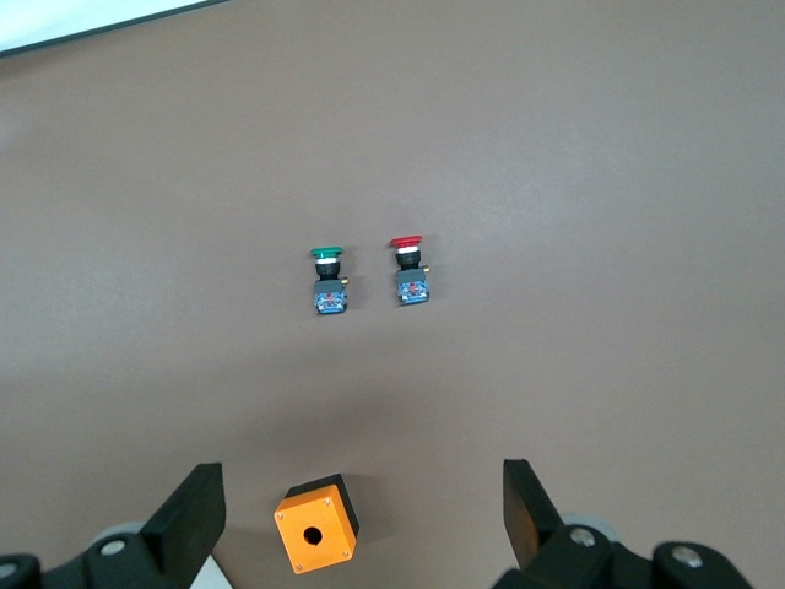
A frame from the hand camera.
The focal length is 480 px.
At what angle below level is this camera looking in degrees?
84
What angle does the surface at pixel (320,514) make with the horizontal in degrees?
1
